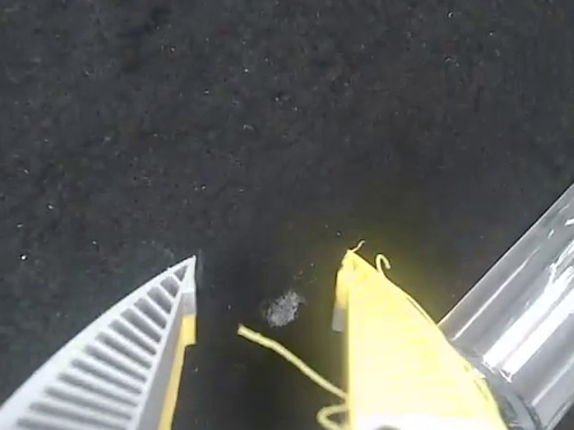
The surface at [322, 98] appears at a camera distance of 16.4 centimetres.
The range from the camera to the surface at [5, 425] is 7.7 centimetres.
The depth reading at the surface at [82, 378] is 8.9 centimetres.
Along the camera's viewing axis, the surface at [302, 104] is 16.1 centimetres out.
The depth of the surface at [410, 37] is 17.2 centimetres.
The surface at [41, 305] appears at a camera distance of 14.2 centimetres.
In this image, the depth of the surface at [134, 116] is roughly 14.7 centimetres.
